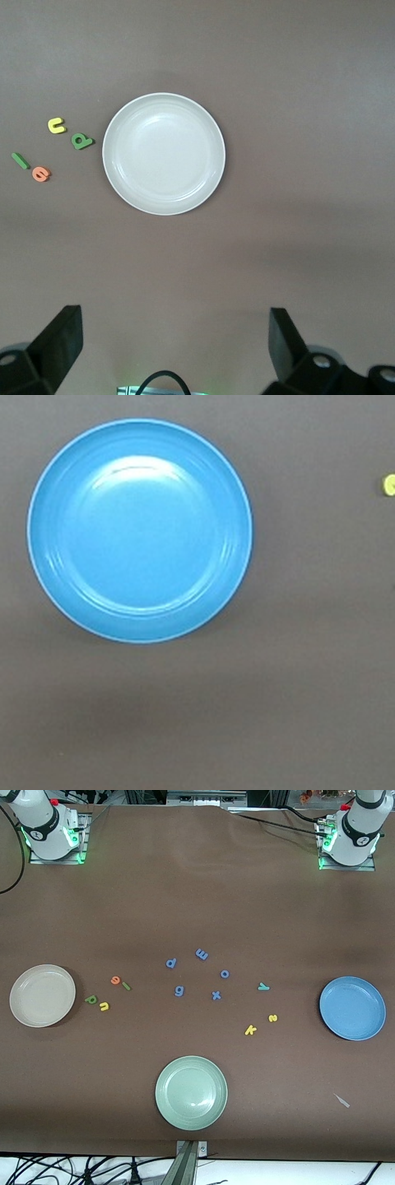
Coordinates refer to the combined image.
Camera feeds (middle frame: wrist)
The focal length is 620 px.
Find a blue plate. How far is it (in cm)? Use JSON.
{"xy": [141, 532], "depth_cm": 56.1}
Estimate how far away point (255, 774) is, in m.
0.607
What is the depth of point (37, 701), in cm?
59.3
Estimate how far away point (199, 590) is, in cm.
56.6
